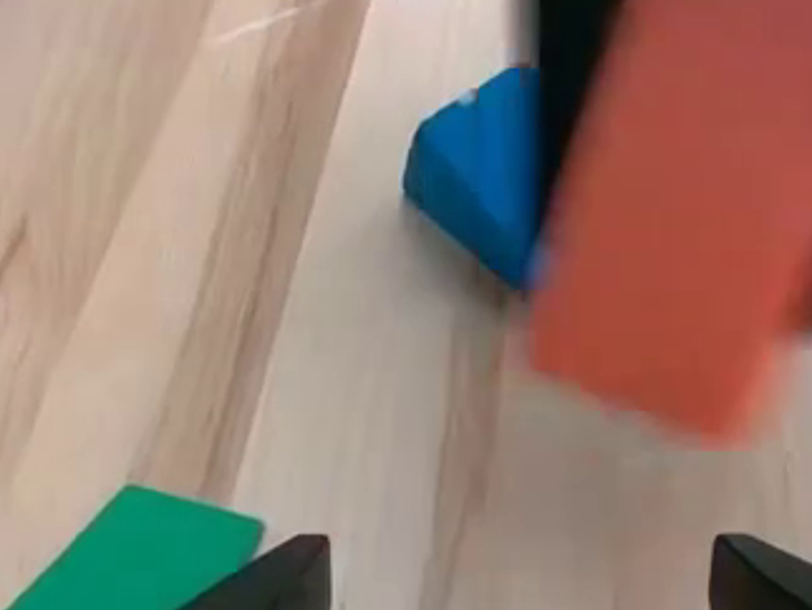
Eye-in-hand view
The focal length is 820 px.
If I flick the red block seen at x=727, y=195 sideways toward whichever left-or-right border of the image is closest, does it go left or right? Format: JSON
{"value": "right"}

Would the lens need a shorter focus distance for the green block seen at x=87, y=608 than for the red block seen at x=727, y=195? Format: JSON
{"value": "no"}

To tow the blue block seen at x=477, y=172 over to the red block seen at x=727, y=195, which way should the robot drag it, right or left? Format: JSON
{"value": "right"}

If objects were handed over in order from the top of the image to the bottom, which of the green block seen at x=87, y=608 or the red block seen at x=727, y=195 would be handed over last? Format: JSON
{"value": "the green block"}

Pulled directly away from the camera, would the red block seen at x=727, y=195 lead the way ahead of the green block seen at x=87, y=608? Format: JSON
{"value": "no"}

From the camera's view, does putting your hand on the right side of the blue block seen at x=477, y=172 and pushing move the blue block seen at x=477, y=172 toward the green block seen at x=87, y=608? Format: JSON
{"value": "yes"}

